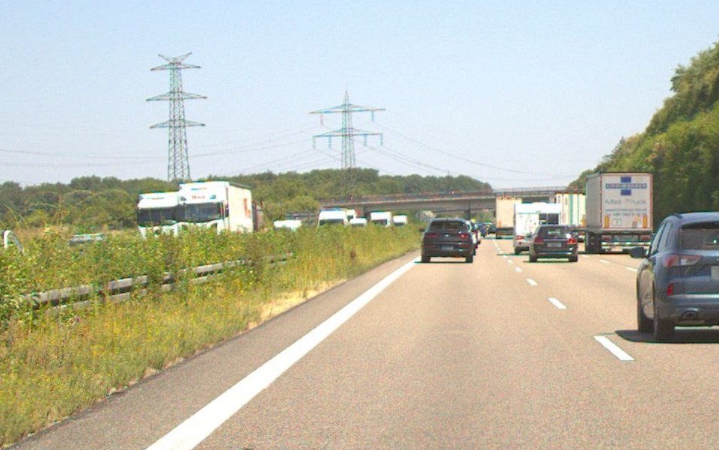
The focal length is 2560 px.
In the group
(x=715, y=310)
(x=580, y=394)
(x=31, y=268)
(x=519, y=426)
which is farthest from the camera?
(x=715, y=310)

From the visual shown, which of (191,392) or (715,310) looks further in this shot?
(715,310)

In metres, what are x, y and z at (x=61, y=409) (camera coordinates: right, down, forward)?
(-2.23, 1.37, 19.28)

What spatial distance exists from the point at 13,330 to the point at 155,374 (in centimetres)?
176

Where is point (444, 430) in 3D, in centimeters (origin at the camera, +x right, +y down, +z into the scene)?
(62, 149, 1873)

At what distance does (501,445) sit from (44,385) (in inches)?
183

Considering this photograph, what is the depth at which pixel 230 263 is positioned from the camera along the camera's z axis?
152 feet

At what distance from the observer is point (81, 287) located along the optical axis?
26766 mm

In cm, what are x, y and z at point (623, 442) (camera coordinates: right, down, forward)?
(183, 149, 1773)

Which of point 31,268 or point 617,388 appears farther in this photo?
point 31,268

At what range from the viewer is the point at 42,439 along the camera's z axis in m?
18.1

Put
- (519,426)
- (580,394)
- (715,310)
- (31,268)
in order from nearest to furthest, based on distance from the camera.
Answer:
1. (519,426)
2. (580,394)
3. (31,268)
4. (715,310)

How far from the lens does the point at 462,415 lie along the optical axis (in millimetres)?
19955

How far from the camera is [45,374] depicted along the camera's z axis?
21608 millimetres

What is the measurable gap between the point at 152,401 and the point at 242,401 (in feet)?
2.51

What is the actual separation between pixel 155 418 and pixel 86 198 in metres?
9.69

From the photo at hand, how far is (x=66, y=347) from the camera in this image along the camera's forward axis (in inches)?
902

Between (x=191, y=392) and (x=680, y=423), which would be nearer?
(x=680, y=423)

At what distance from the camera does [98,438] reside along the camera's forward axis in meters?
18.0

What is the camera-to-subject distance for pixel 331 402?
2165cm

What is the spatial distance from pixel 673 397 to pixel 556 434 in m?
3.83

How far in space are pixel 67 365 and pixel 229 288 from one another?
55.4 feet

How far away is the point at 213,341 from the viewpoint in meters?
29.7
